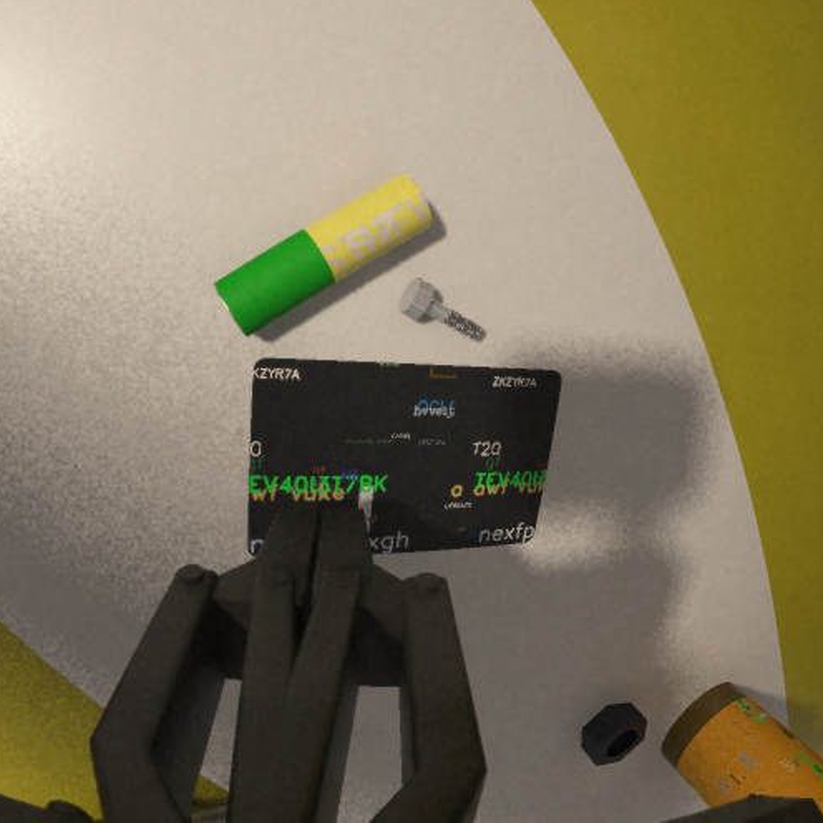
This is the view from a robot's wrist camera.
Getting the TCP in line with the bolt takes two centimetres right and five centimetres up.
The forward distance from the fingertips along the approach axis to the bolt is two centimetres.
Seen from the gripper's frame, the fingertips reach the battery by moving zero centimetres right, six centimetres up and one centimetre forward.
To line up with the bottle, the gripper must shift right.
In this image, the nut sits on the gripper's right.
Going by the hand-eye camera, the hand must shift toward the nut down.
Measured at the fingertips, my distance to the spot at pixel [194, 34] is twelve centimetres.
